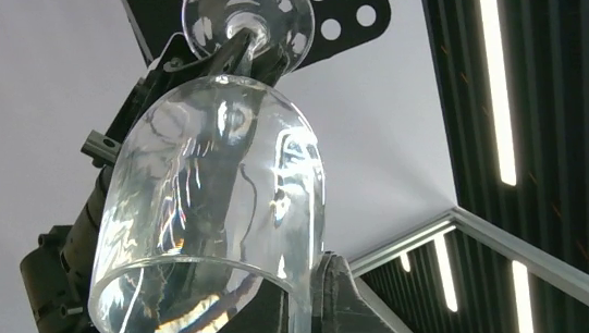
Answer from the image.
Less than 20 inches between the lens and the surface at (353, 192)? No.
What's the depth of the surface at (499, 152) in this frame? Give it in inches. 96.3 inches.
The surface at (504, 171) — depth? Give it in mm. 2468 millimetres.
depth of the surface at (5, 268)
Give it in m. 0.754 metres.
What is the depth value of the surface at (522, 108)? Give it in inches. 89.3 inches.
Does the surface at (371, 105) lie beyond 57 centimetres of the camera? Yes.
